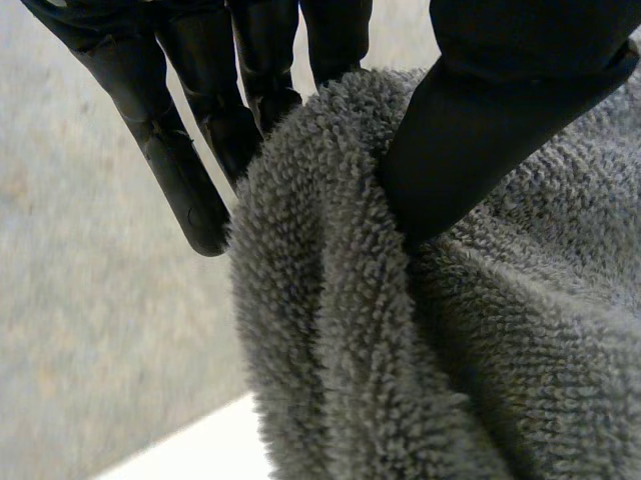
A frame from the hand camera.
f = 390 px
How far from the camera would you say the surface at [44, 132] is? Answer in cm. Roughly 53.3 cm from the viewpoint.
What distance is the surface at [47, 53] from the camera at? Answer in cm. It's roughly 53.8 cm from the lens.
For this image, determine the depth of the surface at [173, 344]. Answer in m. Estimated at 0.585 m.
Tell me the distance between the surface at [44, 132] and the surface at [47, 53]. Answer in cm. I'd say 11.1 cm.
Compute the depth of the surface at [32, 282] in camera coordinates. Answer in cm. Around 52.2 cm.
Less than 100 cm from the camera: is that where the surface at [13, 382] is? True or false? True
